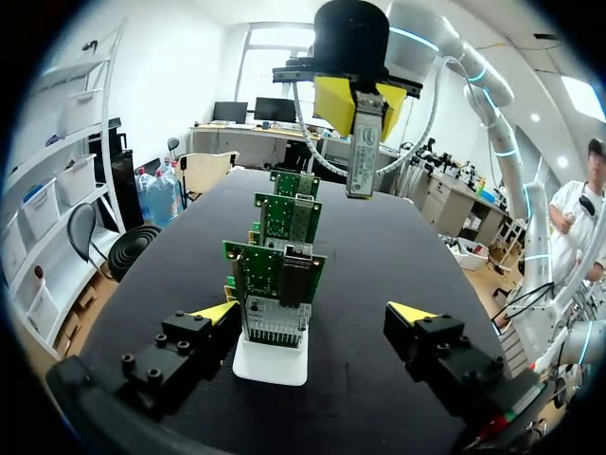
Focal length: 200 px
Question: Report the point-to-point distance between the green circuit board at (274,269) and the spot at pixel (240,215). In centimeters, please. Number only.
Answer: 32.8

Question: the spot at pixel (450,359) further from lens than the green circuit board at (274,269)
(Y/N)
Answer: N.

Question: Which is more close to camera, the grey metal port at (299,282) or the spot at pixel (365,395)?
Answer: grey metal port at (299,282)

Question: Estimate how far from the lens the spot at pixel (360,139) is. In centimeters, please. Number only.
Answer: 8.9

